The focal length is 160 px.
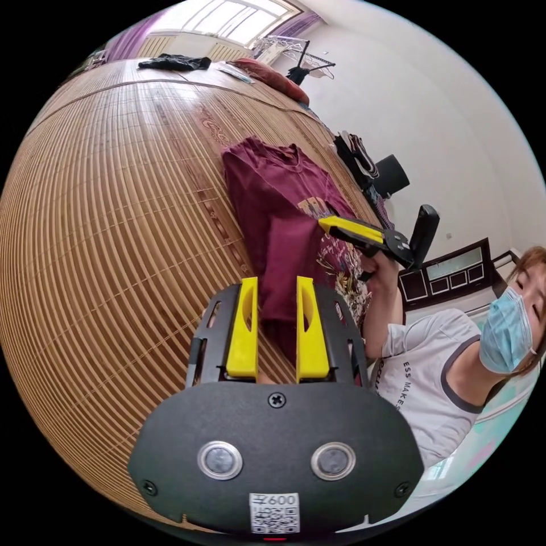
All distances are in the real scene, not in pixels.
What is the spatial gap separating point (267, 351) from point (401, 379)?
0.566 metres

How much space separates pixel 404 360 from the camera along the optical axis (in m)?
0.459

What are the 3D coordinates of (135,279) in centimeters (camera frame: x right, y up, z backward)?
(-19.5, -0.2, -17.1)

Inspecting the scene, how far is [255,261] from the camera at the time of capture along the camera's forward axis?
31.0 cm

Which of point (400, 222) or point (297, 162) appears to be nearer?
point (297, 162)

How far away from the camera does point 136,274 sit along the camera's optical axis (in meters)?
0.173

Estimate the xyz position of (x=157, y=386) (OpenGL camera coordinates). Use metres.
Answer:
(-0.160, -0.147, -0.151)

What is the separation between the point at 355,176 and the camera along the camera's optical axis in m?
0.995

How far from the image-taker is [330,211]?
59.8 cm

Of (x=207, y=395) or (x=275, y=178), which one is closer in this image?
(x=207, y=395)

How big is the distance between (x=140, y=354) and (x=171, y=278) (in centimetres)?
11.6

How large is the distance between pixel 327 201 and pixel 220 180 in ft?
1.494

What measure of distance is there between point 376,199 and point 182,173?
4.807 feet

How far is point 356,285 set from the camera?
555 mm

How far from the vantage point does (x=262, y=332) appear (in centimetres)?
28.2

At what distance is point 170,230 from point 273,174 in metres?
0.347

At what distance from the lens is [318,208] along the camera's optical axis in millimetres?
527

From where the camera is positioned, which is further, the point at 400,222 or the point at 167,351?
the point at 400,222

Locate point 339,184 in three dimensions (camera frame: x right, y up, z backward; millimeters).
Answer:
(369, 542, -800)

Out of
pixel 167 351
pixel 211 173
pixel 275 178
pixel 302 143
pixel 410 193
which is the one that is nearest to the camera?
pixel 167 351

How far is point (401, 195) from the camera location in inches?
101.53

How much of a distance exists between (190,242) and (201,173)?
0.174 m

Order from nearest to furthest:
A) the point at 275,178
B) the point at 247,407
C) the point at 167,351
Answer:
the point at 247,407
the point at 167,351
the point at 275,178
